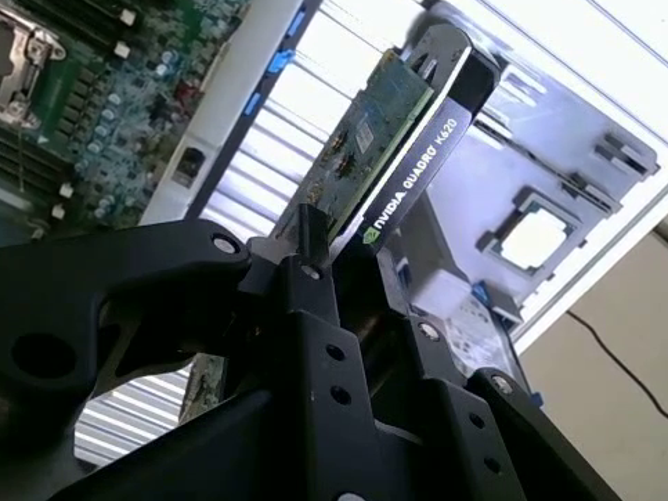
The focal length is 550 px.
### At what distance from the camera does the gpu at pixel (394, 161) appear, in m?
0.133 metres

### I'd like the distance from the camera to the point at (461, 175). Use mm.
433 millimetres

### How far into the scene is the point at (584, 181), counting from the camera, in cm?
43.7 centimetres

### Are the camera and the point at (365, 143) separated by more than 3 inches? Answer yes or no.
yes

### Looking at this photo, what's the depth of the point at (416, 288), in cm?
32.7 centimetres

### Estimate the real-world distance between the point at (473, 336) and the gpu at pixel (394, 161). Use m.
0.304 metres

